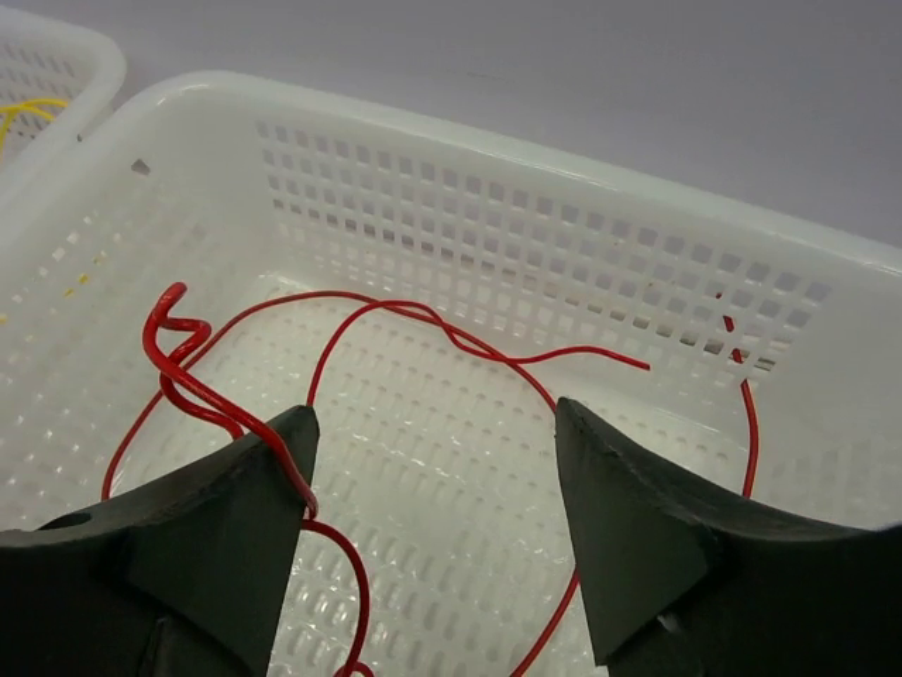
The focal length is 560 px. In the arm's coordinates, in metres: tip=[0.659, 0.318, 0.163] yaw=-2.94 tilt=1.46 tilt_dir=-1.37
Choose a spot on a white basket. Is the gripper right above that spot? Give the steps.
White basket: at (248, 189)
Where the gripper would land: (454, 531)
Gap right in the picture ~ -0.099 m
Gap up in the picture ~ 0.153 m
Picture right, in the arm's axes = (cos(yaw), sin(yaw)) = (cos(-2.94), sin(-2.94)) = (-0.980, -0.200)
Picture up, in the arm's axes = (-sin(yaw), cos(yaw)) = (0.200, -0.980)
Move = gap right * picture right + gap up * picture up = -0.099 * (-0.980, -0.200) + 0.153 * (0.200, -0.980) = (0.128, -0.130) m
Target = tip + move = (0.659, 0.318) + (0.128, -0.130) = (0.787, 0.188) m
Distance to move = sqrt(0.128**2 + (-0.130)**2) = 0.182 m
Lined up (within 0.02 m)? 0.182 >= 0.02, so no
